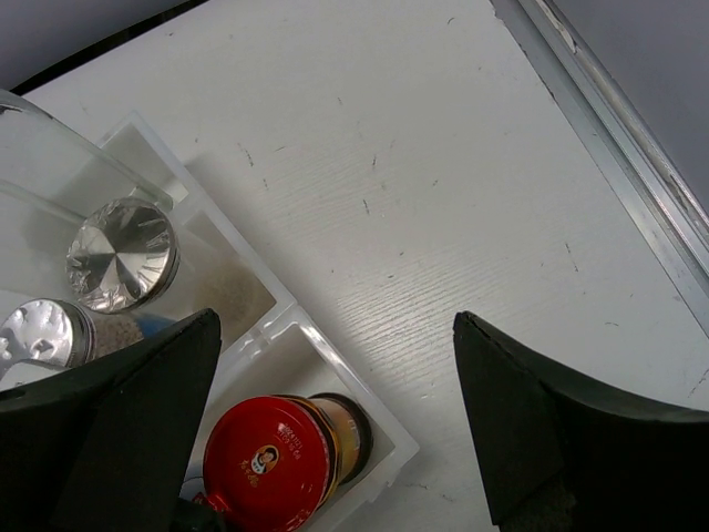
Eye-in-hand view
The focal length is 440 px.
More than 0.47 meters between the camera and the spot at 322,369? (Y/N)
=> N
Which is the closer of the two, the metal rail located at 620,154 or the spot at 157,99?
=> the metal rail located at 620,154
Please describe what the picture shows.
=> A gripper with two black fingers is positioned above a scuffed white surface, on which a white plastic organizer holds several jars and containers.
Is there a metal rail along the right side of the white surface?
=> Yes, there is.
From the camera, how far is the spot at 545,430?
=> approx. 0.081 meters
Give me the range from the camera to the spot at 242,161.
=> approx. 0.434 meters
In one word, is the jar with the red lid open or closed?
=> Closed
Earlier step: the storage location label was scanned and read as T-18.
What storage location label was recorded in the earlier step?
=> T-18
